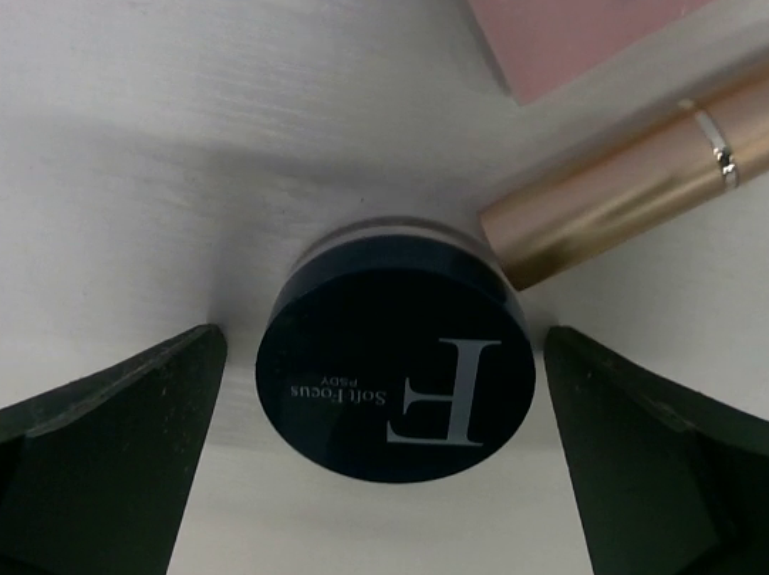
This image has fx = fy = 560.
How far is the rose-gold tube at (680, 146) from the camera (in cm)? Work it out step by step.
Actual size ≈ 1.9 cm
Edges: (665, 115), (707, 199)
Size in pixels = √((707 - 665)² + (199 - 115)²) = 94 px
Distance from the camera = focal length × actual size / size in pixels = 560 × 1.9 / 94 = 11.3 cm
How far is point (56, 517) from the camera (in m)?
0.078
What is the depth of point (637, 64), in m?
0.115
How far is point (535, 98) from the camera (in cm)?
11.1
